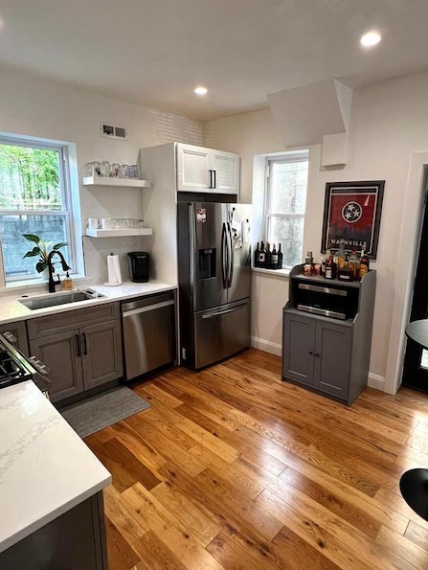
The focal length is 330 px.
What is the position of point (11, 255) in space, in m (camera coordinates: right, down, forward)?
(-1.82, -0.27, 3.10)

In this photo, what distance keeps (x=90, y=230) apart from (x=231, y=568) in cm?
284

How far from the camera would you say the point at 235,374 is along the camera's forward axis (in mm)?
3519

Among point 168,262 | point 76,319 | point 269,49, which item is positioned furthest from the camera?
point 168,262

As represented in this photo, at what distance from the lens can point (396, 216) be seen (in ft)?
9.26

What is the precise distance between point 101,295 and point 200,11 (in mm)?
2274

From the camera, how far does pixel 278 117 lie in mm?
3235

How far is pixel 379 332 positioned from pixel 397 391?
58 centimetres

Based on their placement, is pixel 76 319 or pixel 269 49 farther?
pixel 76 319

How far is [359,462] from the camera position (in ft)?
7.44

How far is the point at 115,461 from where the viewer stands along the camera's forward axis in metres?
2.35

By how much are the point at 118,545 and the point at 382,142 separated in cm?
340

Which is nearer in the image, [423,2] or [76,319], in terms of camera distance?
[423,2]

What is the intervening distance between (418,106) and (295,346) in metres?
2.29

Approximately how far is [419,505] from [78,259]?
3.36 meters

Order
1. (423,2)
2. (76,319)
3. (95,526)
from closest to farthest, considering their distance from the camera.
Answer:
(95,526) < (423,2) < (76,319)

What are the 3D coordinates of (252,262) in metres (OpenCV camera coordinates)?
(0.47, -0.27, 4.01)

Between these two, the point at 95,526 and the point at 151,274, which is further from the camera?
the point at 151,274

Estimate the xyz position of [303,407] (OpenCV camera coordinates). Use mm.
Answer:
(782, 1061, 2909)

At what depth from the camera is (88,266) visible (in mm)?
3459

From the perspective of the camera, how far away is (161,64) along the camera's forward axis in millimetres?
2531

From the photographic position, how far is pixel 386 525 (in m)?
1.83

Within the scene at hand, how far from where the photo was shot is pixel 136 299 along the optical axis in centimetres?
324
